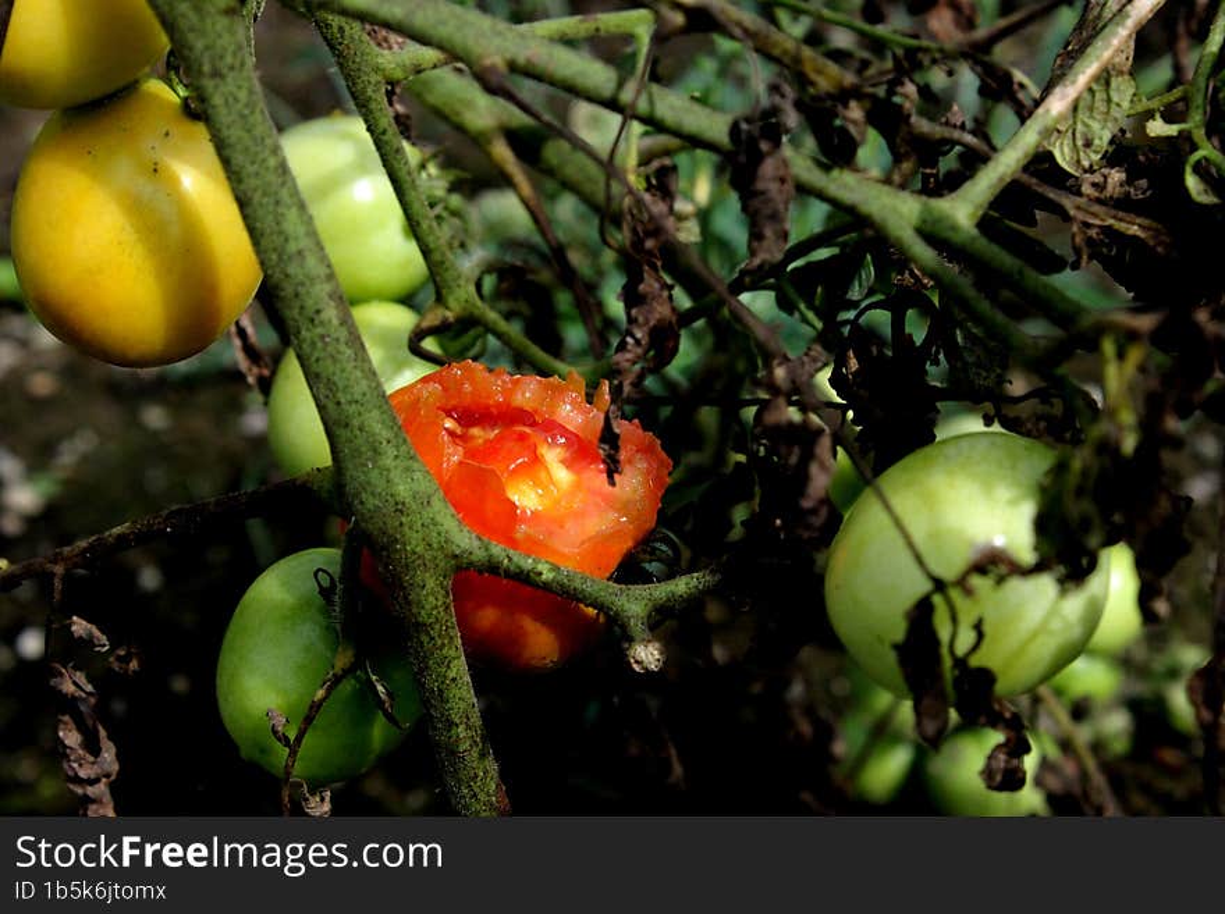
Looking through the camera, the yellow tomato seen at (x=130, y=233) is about 42.8cm away.
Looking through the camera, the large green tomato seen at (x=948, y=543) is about 39.2cm away.
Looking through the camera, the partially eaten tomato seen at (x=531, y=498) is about 44.6cm away.
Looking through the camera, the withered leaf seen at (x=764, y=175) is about 38.4cm away.
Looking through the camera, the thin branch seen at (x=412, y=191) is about 46.7cm away.
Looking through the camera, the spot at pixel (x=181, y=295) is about 43.5cm away.
